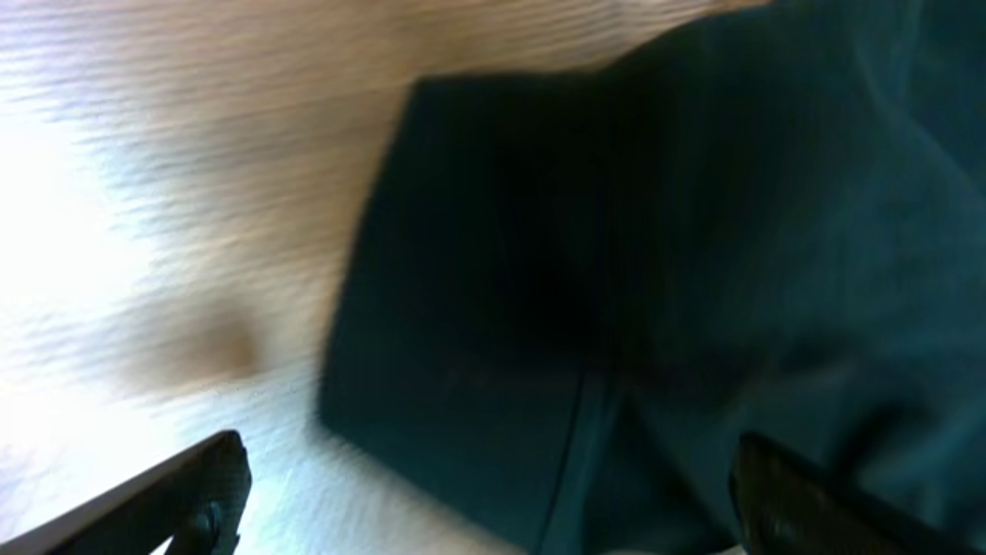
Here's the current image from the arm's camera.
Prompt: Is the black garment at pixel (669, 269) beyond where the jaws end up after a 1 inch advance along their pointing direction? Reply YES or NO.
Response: YES

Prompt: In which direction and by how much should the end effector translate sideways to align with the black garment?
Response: About 2.1 inches right.

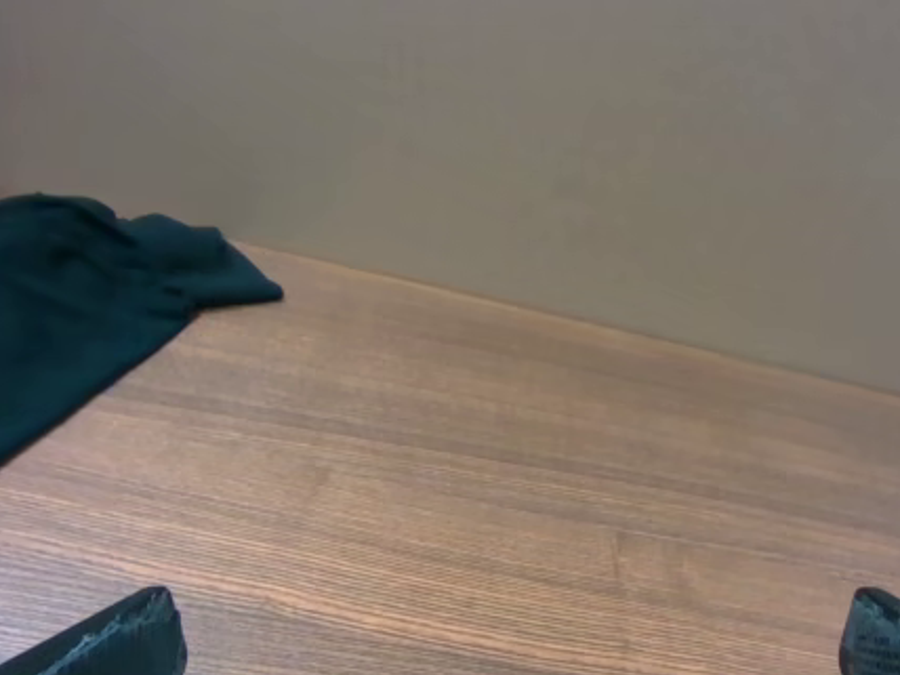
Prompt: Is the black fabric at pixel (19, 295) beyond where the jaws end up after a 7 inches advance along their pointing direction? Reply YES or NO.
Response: YES

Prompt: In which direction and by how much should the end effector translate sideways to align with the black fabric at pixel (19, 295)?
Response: About 11.8 inches left.

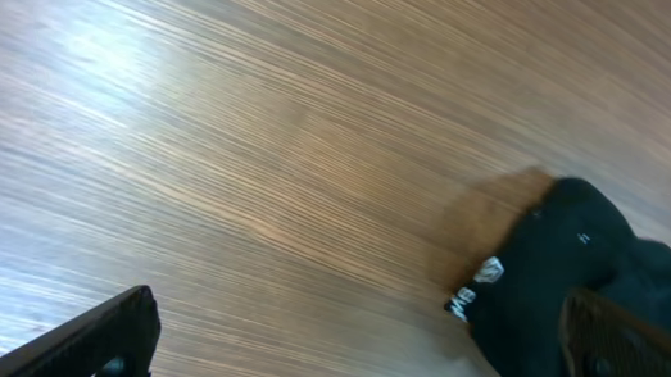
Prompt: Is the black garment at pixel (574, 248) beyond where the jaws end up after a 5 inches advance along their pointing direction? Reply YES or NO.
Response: YES

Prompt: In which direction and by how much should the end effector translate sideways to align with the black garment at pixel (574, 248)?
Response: About 6.1 inches right.

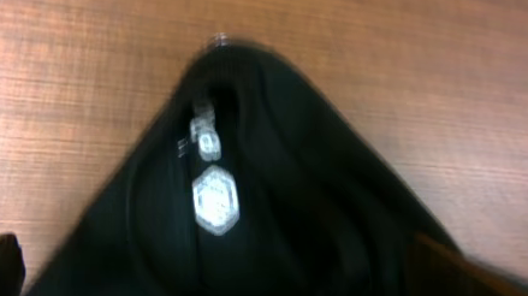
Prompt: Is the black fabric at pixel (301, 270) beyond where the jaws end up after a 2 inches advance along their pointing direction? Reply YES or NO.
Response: NO

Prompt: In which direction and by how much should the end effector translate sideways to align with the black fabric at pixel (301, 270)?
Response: About 1.4 inches right.

